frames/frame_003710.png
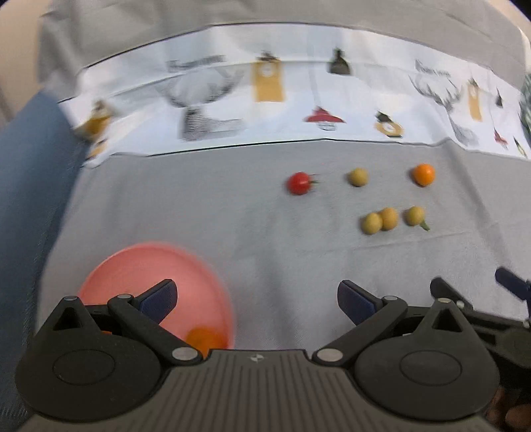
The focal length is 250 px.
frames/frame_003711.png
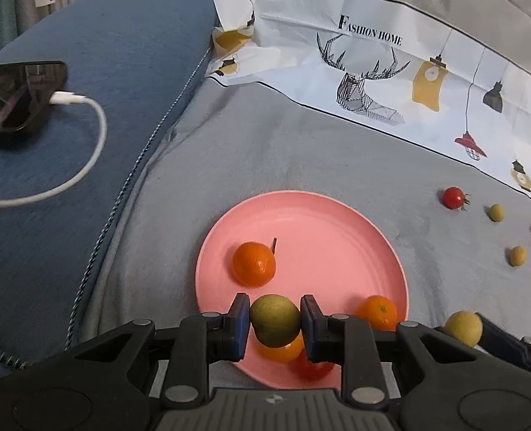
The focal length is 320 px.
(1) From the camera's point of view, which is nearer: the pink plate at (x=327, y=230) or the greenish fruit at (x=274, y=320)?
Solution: greenish fruit
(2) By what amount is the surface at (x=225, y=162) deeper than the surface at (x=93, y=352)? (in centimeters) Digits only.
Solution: 28.2
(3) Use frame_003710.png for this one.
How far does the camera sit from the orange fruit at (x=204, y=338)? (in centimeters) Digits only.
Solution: 21.1
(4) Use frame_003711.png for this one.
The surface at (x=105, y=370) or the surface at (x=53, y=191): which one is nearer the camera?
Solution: surface at (x=105, y=370)
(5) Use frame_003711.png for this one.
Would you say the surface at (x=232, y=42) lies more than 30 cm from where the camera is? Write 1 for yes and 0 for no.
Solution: 1
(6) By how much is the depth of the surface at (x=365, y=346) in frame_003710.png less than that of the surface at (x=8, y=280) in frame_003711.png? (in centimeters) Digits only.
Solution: 7.3
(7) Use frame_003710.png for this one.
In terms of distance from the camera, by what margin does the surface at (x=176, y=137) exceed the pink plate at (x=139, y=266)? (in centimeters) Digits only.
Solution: 14.8
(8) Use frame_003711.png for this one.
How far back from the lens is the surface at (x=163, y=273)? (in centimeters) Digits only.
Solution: 26.5
